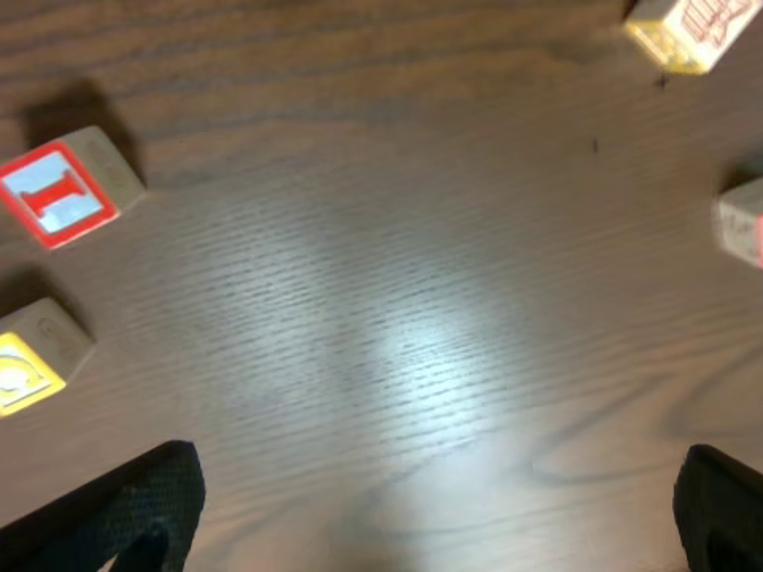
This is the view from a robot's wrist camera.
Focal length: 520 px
- the block at <69, 188> left-right relation to gripper: left
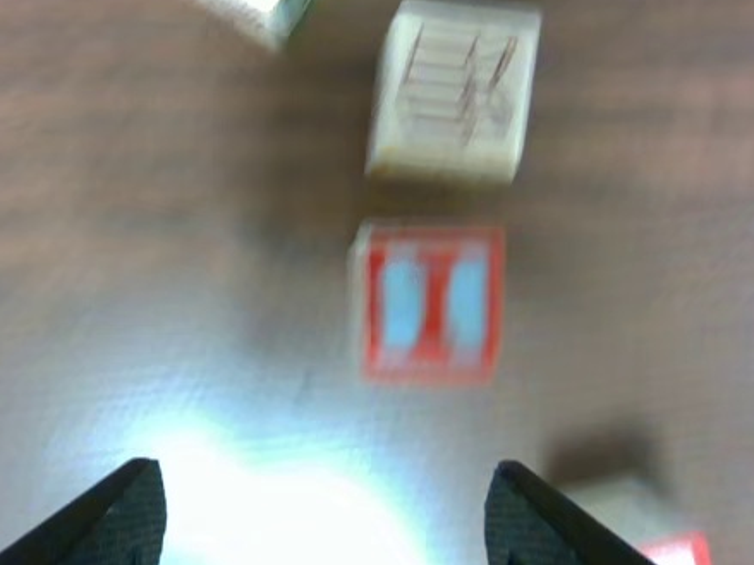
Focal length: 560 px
- the block at <459, 55> left-right relation to gripper: right
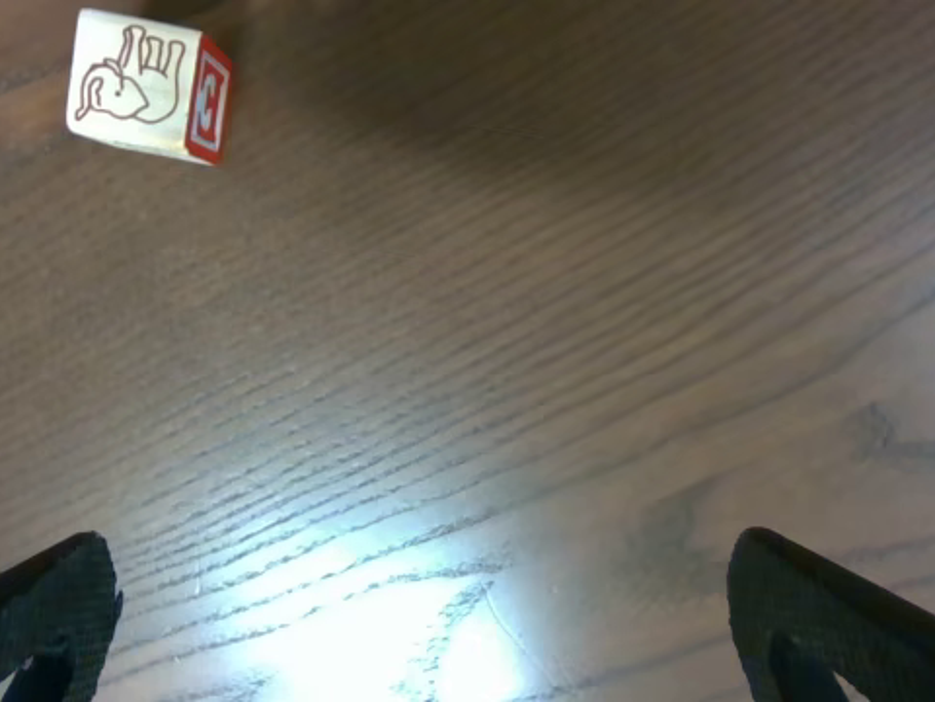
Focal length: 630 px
- the block left-right relation to gripper: left
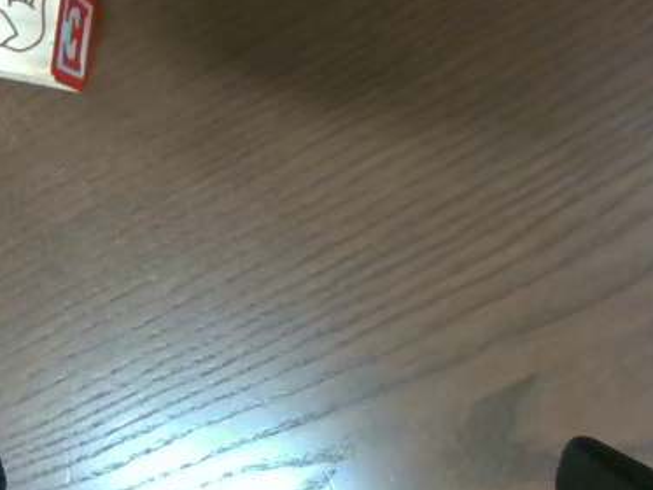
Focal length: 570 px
- the block left-right relation to gripper: left
